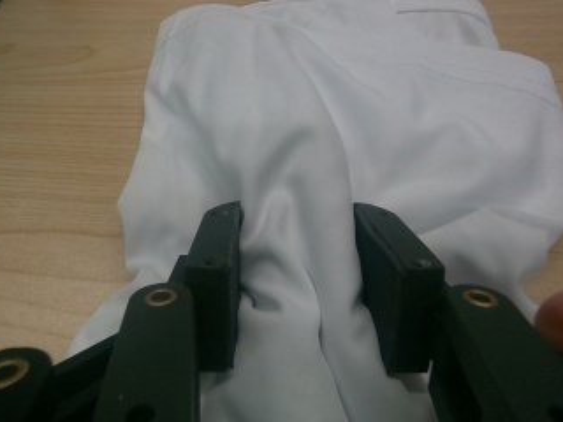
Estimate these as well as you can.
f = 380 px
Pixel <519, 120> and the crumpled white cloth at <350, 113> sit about 5.0 centimetres from each other.
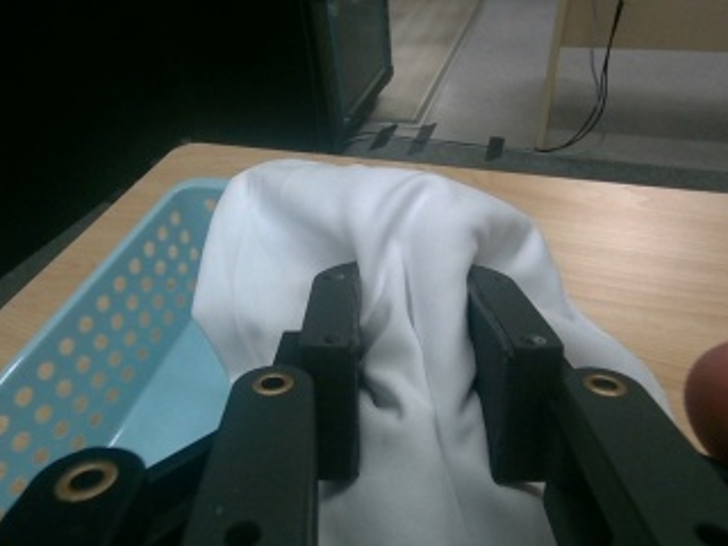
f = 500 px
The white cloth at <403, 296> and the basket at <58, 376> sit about 22.8 centimetres from each other.
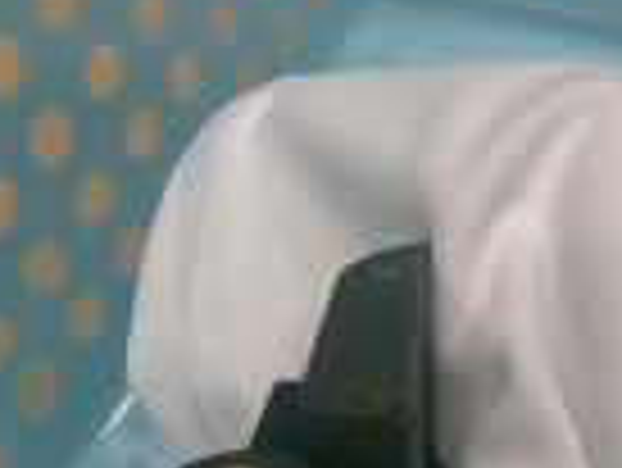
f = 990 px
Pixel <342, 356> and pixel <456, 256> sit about 2.2 centimetres from each other.
